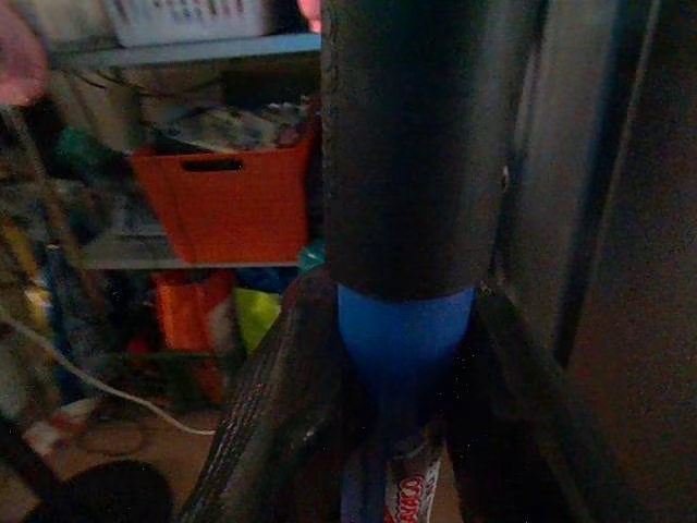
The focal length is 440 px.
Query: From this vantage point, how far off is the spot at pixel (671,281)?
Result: I'd estimate 46.0 cm.
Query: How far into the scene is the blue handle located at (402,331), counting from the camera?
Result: It's 6.3 cm away.
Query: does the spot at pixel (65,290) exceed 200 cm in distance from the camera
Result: No.
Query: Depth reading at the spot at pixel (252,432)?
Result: I'd estimate 5.7 cm.
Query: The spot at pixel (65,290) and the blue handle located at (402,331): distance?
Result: Approximately 107.6 cm.
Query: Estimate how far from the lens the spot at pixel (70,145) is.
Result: 80.3 cm.
